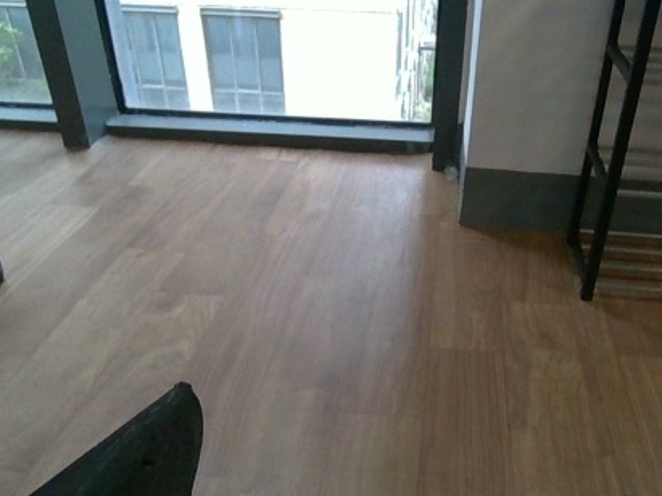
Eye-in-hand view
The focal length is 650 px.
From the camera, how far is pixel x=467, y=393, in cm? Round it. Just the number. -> 79
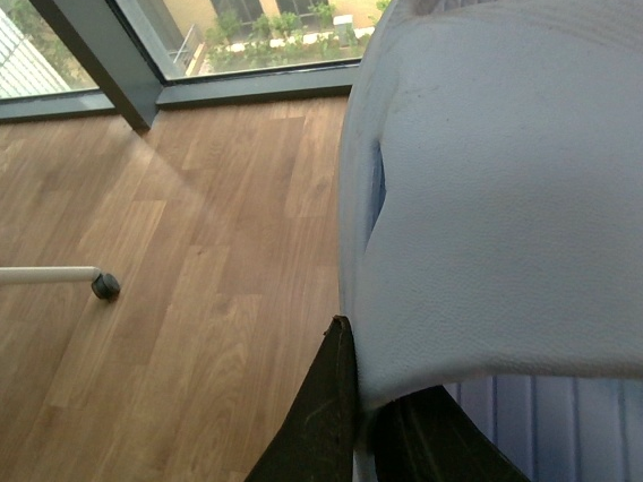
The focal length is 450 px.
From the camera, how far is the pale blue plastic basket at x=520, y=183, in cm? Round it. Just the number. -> 7
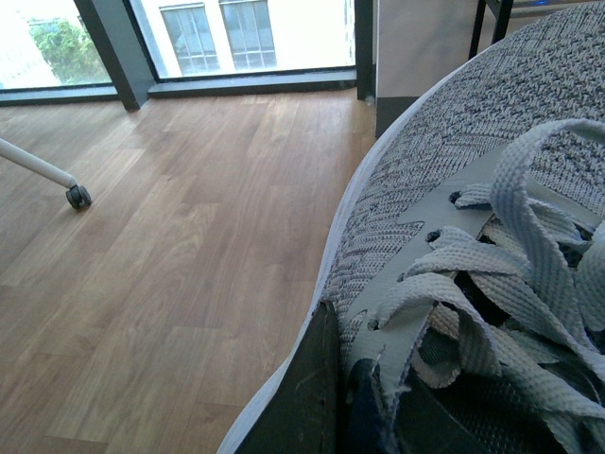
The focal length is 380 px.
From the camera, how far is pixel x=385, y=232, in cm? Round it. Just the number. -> 10
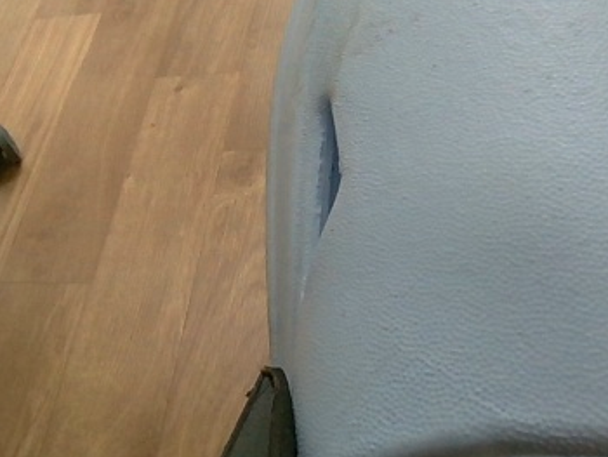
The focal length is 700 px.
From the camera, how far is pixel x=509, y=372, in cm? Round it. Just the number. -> 7
